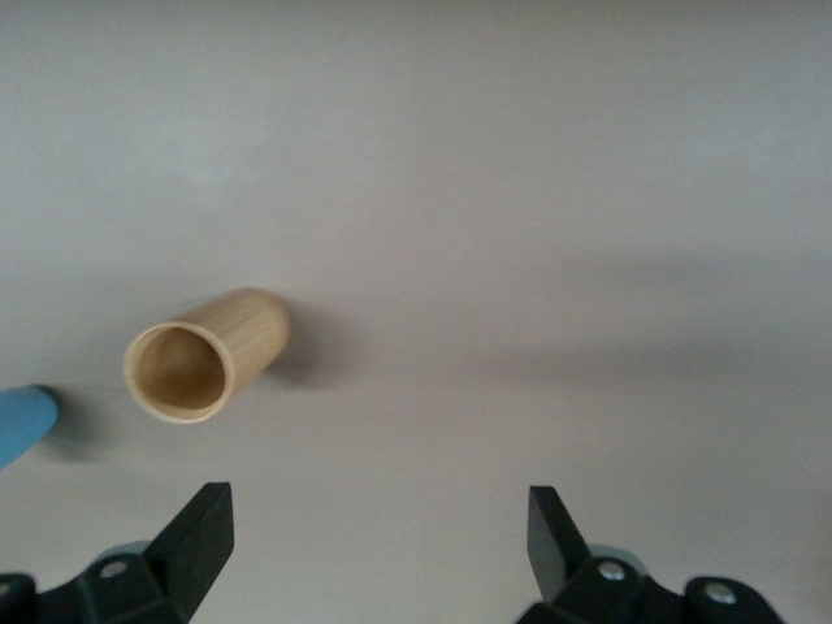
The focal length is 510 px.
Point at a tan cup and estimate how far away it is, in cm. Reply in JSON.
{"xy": [200, 356], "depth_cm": 46.1}
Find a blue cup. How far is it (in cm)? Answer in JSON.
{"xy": [30, 408], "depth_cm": 50.0}
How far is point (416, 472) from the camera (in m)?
0.520
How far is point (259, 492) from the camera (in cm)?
54.2
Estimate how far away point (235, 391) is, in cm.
39.1
